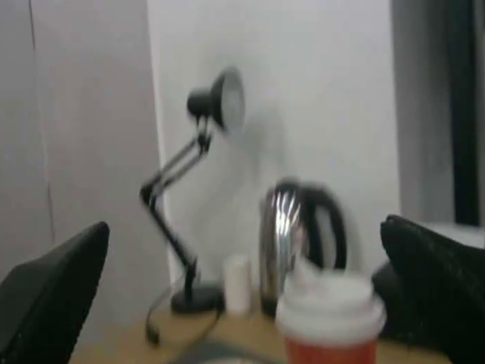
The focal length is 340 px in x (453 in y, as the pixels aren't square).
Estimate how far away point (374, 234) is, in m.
0.743
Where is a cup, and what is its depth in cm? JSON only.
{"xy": [330, 314], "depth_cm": 25.8}
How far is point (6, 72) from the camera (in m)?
1.024
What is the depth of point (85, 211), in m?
1.171
